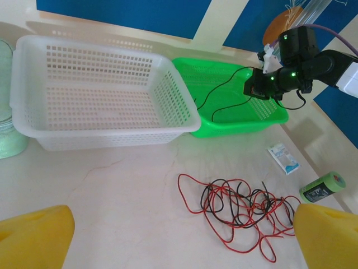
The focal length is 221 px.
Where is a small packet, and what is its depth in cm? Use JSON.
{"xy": [284, 158], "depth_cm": 70.5}
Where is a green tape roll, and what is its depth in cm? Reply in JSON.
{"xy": [323, 188], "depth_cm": 58.0}
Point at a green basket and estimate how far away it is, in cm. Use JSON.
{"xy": [240, 126], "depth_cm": 57.0}
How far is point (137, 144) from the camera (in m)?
0.502
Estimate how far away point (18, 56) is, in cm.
39.9
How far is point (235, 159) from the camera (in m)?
0.618
